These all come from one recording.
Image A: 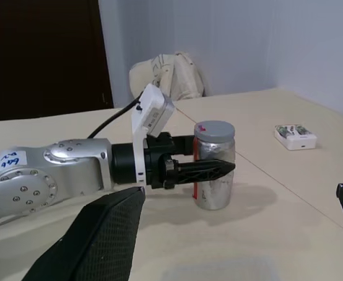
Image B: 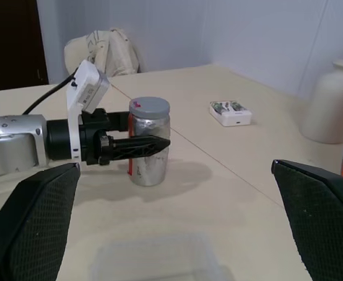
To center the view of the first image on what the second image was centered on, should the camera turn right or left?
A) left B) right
B

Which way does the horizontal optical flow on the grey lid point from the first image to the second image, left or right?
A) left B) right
A

